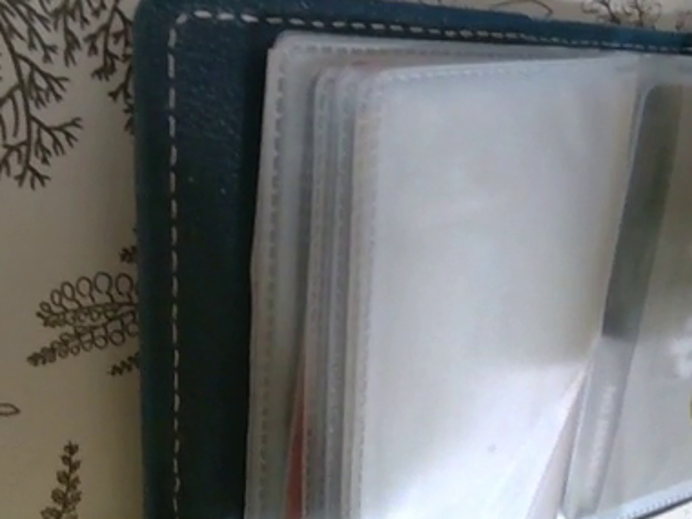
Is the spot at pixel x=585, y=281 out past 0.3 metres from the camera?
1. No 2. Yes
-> 1. No
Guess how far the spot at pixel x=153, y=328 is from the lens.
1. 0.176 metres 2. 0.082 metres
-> 2. 0.082 metres
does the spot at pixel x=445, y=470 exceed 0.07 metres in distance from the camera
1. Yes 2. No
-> 1. Yes
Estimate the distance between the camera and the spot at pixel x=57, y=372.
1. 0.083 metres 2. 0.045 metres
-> 1. 0.083 metres
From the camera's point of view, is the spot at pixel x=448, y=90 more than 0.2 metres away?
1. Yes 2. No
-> 2. No
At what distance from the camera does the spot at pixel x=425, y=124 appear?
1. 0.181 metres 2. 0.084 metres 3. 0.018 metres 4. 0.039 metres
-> 2. 0.084 metres
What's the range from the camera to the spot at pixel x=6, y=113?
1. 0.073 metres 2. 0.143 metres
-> 1. 0.073 metres
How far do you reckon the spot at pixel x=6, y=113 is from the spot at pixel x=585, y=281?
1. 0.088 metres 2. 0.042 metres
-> 1. 0.088 metres
